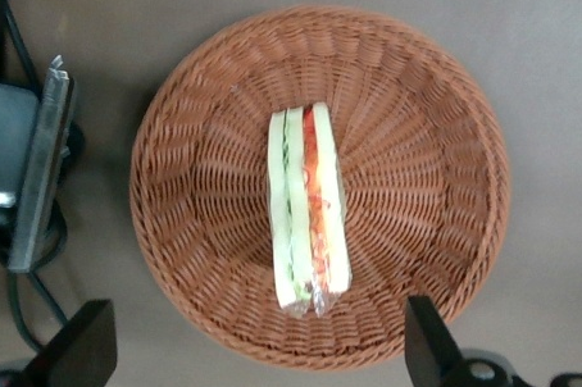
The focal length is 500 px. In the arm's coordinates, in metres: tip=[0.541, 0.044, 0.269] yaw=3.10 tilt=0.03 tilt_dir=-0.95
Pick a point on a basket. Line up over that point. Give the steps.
Basket: pixel (422, 160)
Where the gripper would land: (311, 174)
Gap right in the picture: about 0.091 m
Gap up in the picture: about -0.001 m
Picture right, in the arm's axes = (cos(yaw), sin(yaw)) = (cos(3.10), sin(3.10)) = (-0.999, 0.042)
Picture up, in the arm's axes = (-sin(yaw), cos(yaw)) = (-0.042, -0.999)
Move = gap right * picture right + gap up * picture up = 0.091 * (-0.999, 0.042) + (-0.001) * (-0.042, -0.999) = (-0.091, 0.005) m
New position = tip + move = (0.541, 0.044) + (-0.091, 0.005) = (0.450, 0.049) m
Length of the move = sqrt((-0.091)^2 + 0.005^2) = 0.091 m
Lined up to begin with (within 0.02 m)? 0.091 >= 0.02, so no
